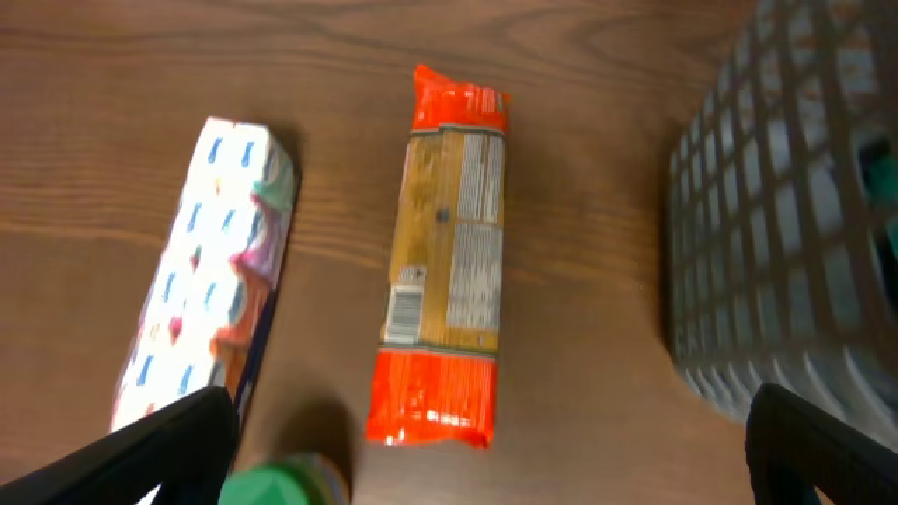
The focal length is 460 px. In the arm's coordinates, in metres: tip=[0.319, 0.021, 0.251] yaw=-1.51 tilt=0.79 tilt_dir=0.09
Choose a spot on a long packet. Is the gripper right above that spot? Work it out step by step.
Long packet: at (435, 371)
Going straight down, the gripper lands at: (459, 413)
Offset right in the picture ≈ -0.017 m
Offset up in the picture ≈ 0.028 m
Picture right, in the arm's axes = (cos(yaw), sin(yaw)) = (cos(-1.51), sin(-1.51)) = (0.061, -0.998)
Picture up, in the arm's axes = (-sin(yaw), cos(yaw)) = (0.998, 0.061)
Move = offset right · picture right + offset up · picture up = -0.017 · (0.061, -0.998) + 0.028 · (0.998, 0.061) = (0.027, 0.019) m
New position = tip + move = (0.319, 0.021) + (0.027, 0.019) = (0.346, 0.040) m
Length of the move = √(0.027² + 0.019²) = 0.033 m
Lined up (within 0.02 m)? 0.033 ≥ 0.02, so no
